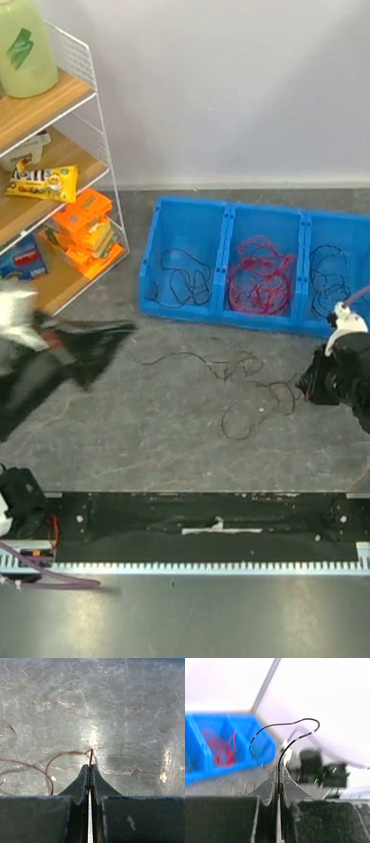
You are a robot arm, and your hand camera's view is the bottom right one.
### Camera distance of the spot at (209, 692)?
Estimated at 0.757 m.

### i need the depth for the spot at (273, 771)
Depth: 0.128 m.

### between the spot at (186, 694) and the spot at (248, 752) which is further from camera
The more distant is the spot at (186, 694).

### Could you work out the distance between the spot at (212, 682) and the spot at (227, 680)?
roughly 0.079 m

### In three-dimensional space, how far apart are the spot at (209, 692) and the spot at (248, 752)?
They're about 0.420 m apart.

